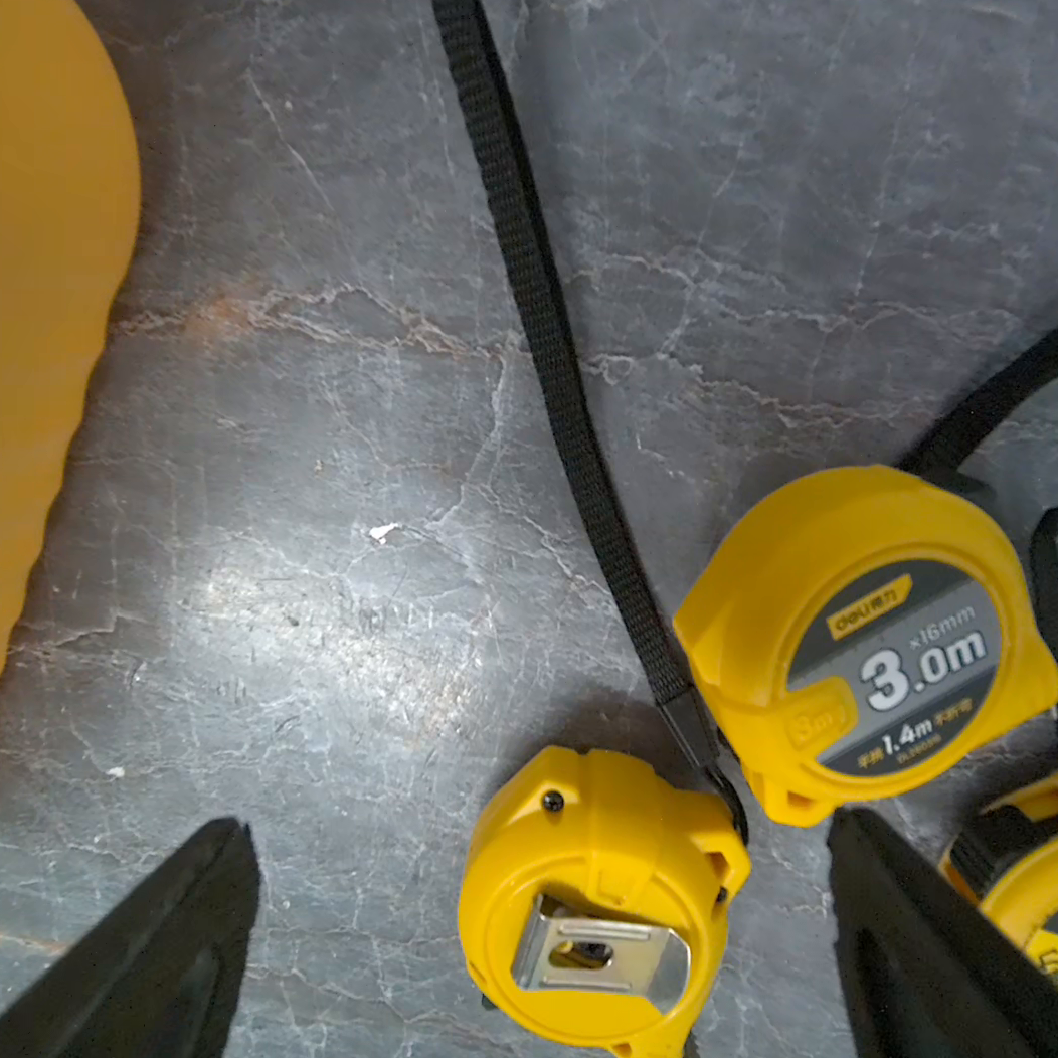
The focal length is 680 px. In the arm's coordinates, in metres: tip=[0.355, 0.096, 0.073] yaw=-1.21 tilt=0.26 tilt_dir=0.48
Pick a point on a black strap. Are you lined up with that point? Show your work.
Black strap: pixel (485, 101)
Going straight down, the gripper lands at: (548, 657)
Error right in the picture ≈ -0.013 m
Error up in the picture ≈ 0.108 m
Picture right, in the arm's axes = (cos(yaw), sin(yaw)) = (cos(-1.21), sin(-1.21)) = (0.353, -0.936)
Picture up, in the arm's axes = (-sin(yaw), cos(yaw)) = (0.936, 0.353)
Move = error right × picture right + error up × picture up = -0.013 × (0.353, -0.936) + 0.108 × (0.936, 0.353) = (0.096, 0.050) m
New position = tip + move = (0.355, 0.096) + (0.096, 0.050) = (0.451, 0.146) m
Length of the move = √(0.096² + 0.050²) = 0.108 m
Lined up (within 0.02 m)? 0.108 ≥ 0.02, so no
